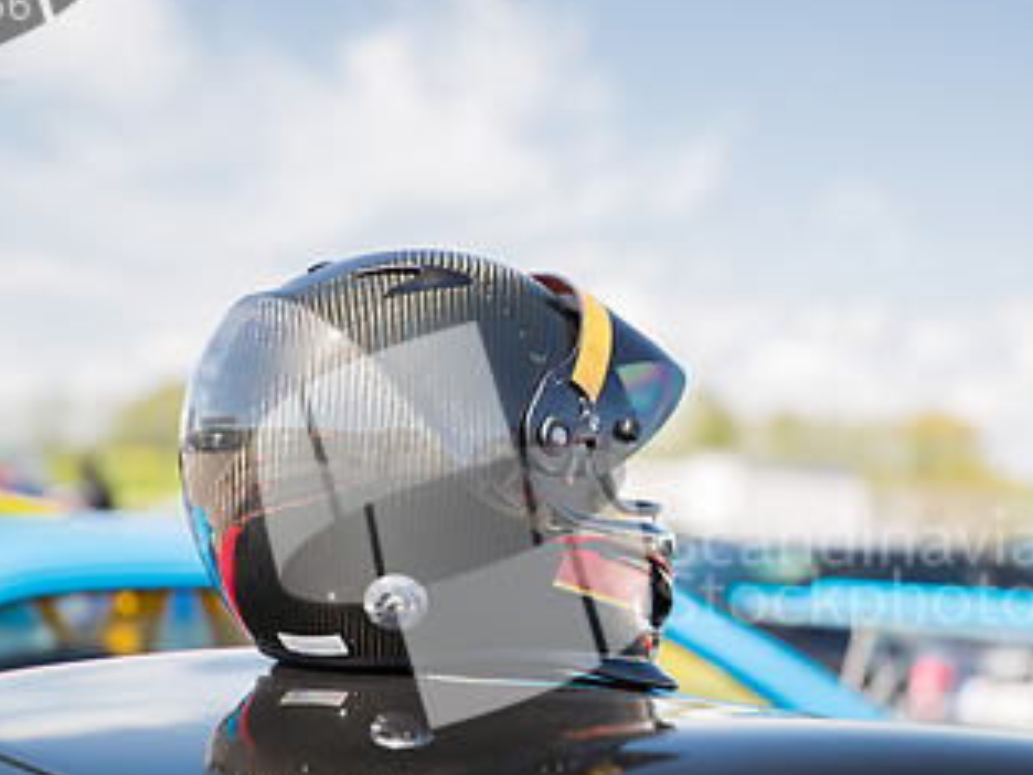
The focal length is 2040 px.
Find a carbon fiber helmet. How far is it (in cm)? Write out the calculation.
Position in the image: (435, 471)
Endpoints: (190, 392), (667, 551)
Span in the image = sqrt((667 - 190)^2 + (551 - 392)^2) = 503 px
Real span: about 33.2 cm
Depth = focal length * real span / span in the image = 2040 * 33.2 / 503 = 134.6 cm
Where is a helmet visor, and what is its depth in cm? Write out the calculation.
Position in the image: (600, 392)
Endpoints: (571, 478), (620, 319)
Span in the image = sqrt((620 - 571)^2 + (478 - 319)^2) = 166 px
Real span: about 11.6 cm
Depth = focal length * real span / span in the image = 2040 * 11.6 / 166 = 142.6 cm
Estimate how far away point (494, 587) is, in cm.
132.9
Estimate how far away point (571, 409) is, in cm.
139.3
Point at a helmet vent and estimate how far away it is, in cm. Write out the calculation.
Position in the image: (418, 279)
Endpoints: (355, 273), (471, 279)
Span in the image = sqrt((471 - 355)^2 + (279 - 273)^2) = 116 px
Real span: about 7.8 cm
Depth = focal length * real span / span in the image = 2040 * 7.8 / 116 = 137.2 cm
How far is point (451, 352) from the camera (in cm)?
135.9
